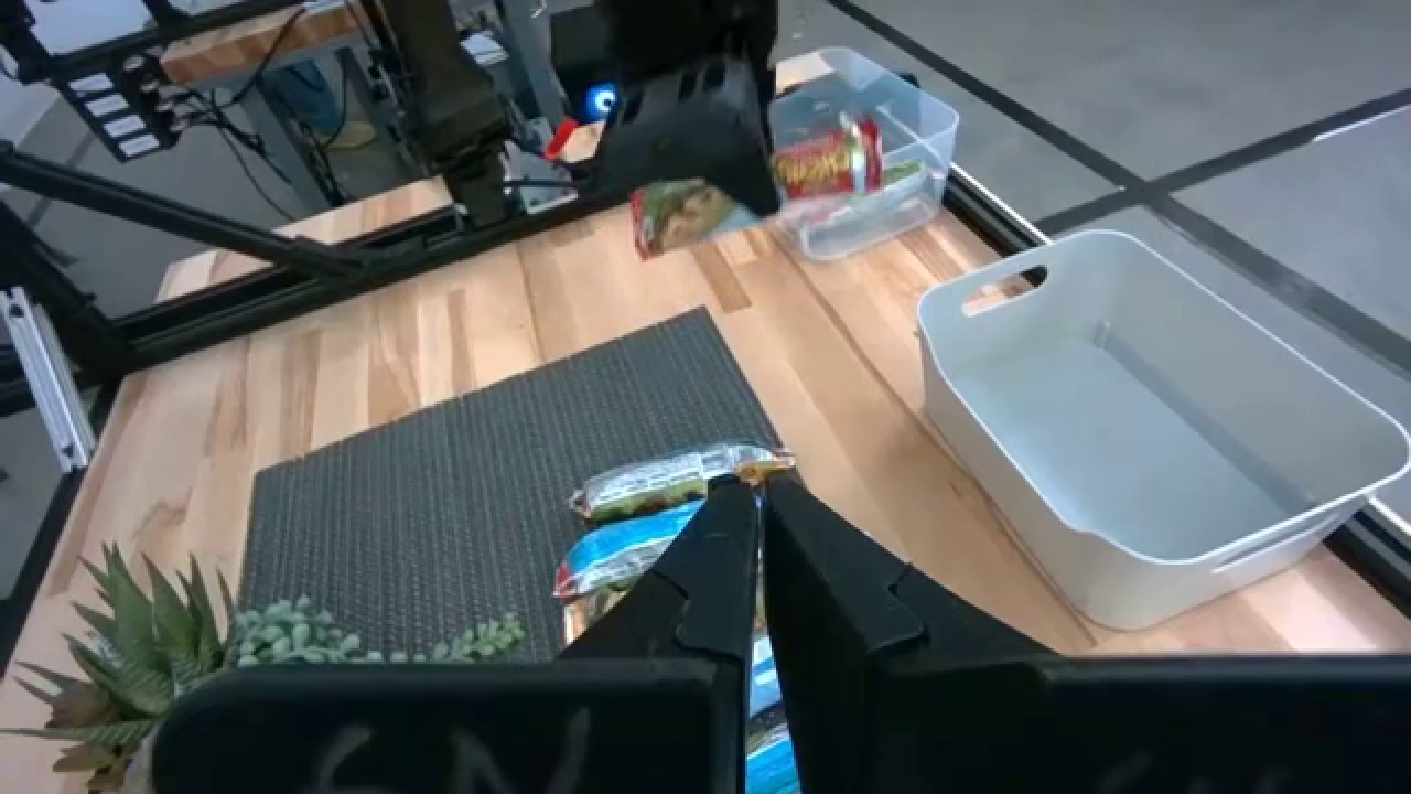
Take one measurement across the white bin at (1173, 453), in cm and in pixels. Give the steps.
Actual size ≈ 15.3 cm
Edges: (1006, 512), (1244, 318)
Size in pixels = √((1244 - 1006)² + (512 - 318)²) = 307 px
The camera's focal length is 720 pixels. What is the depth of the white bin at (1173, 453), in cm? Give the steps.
Depth = focal length · actual size / size in pixels = 720 · 15.3 / 307 = 35.9 cm
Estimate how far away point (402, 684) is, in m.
0.034
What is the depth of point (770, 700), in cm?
33.2
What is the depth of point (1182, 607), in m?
0.332
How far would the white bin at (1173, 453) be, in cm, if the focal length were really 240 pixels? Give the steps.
Depth = focal length · actual size / size in pixels = 240 · 15.3 / 307 = 12.0 cm
